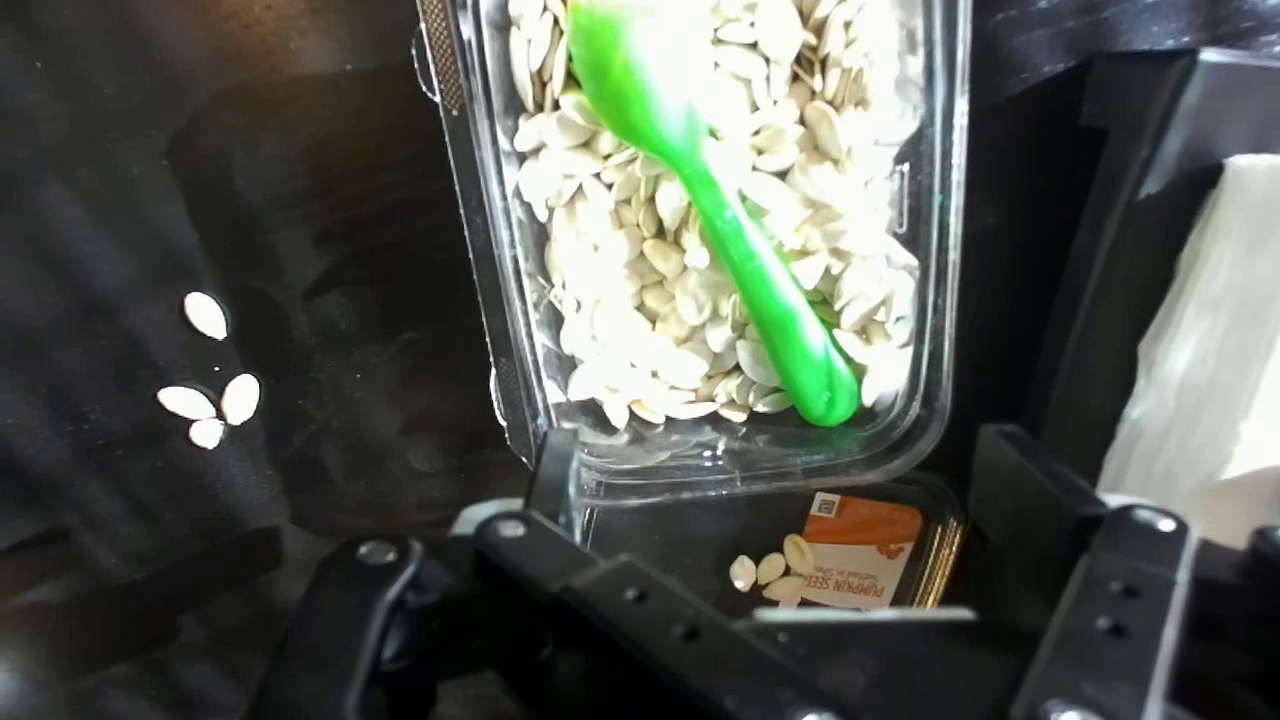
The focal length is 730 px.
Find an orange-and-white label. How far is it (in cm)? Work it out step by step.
Location: (860, 533)
Edge pixels: (811, 546), (906, 562)
Size in pixels = √((906 − 811)² + (562 − 546)²) = 96 px
Physical size ≈ 4.4 cm
Distance from the camera = focal length × physical size / size in pixels = 730 × 4.4 / 96 = 33.5 cm
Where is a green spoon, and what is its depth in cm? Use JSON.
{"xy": [637, 43], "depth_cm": 19.9}
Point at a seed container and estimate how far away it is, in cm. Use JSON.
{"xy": [708, 456], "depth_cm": 27.0}
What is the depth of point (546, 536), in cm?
11.3
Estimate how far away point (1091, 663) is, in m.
0.076
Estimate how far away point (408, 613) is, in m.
0.099
